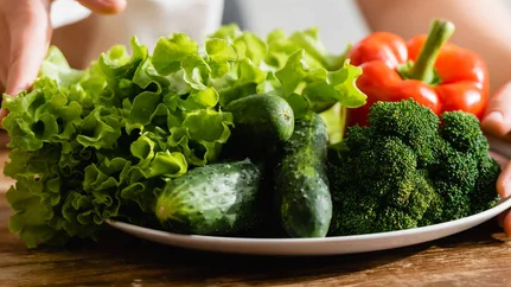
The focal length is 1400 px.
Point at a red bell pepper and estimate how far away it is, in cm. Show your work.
Pixel: (420, 72)
Opposite edges: (350, 62), (487, 77)
Apparent size = sqrt((487 - 350)^2 + (77 - 62)^2) = 138 px
Physical size ≈ 9.6 cm
Depth = focal length * physical size / apparent size = 1400 * 9.6 / 138 = 97.4 cm
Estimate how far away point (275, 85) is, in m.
0.862
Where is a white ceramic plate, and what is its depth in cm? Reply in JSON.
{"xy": [320, 243], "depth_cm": 74.9}
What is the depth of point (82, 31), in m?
1.160
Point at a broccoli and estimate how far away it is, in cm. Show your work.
Pixel: (410, 170)
Opposite edges: (331, 190), (487, 152)
Apparent size = sqrt((487 - 331)^2 + (190 - 152)^2) = 161 px
Physical size ≈ 9.4 cm
Depth = focal length * physical size / apparent size = 1400 * 9.4 / 161 = 81.7 cm
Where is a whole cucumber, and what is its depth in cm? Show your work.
Pixel: (305, 182)
Opposite edges: (302, 236), (306, 121)
Apparent size = sqrt((306 - 302)^2 + (236 - 121)^2) = 115 px
Physical size ≈ 6.4 cm
Depth = focal length * physical size / apparent size = 1400 * 6.4 / 115 = 77.9 cm
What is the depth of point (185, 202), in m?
0.758
